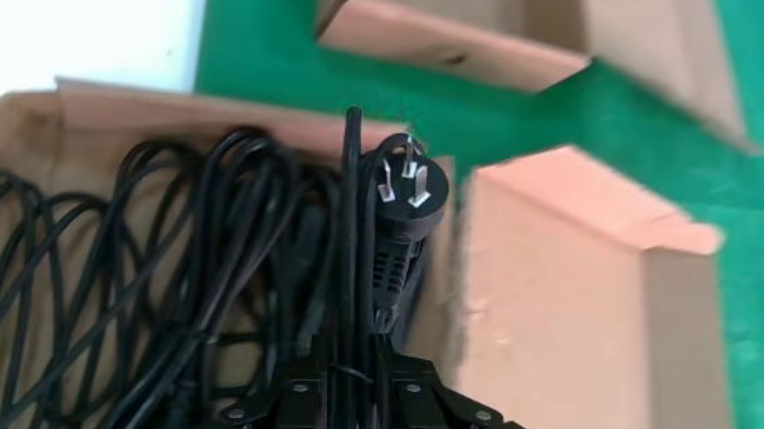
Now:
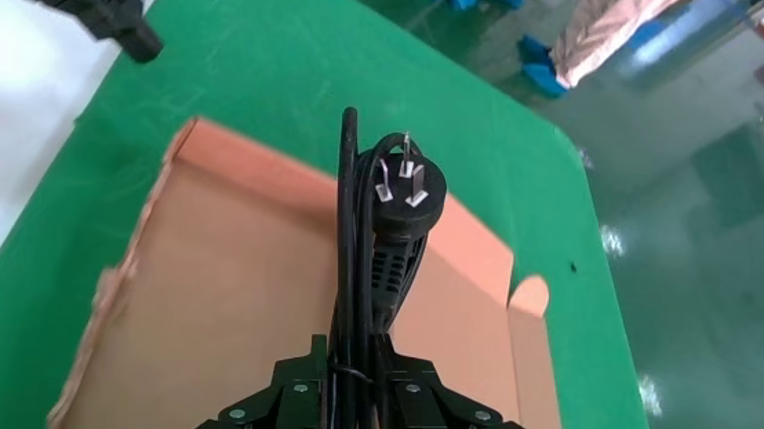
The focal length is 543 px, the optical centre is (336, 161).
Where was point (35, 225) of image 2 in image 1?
out of view
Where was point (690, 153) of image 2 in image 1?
out of view
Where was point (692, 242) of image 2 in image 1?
out of view
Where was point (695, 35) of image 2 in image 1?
out of view
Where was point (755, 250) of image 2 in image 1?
out of view
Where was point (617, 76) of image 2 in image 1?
out of view
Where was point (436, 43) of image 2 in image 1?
out of view
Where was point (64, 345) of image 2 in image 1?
out of view
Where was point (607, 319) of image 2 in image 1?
out of view
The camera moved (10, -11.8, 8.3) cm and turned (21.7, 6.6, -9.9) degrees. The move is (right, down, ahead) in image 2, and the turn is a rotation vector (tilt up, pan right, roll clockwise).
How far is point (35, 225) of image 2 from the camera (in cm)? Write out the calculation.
In image 1: out of view, so can't triangulate
Depth: about 33.4 cm
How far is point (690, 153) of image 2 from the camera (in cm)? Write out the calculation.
In image 1: out of view, so can't triangulate
Depth: about 279.6 cm
